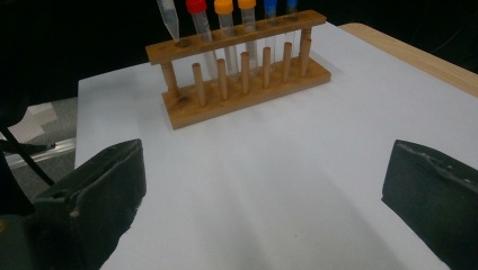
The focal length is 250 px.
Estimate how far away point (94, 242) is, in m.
0.061
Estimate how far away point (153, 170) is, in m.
0.270
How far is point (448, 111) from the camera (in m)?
0.307
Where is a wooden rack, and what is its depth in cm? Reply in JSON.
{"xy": [196, 102], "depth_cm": 32.7}
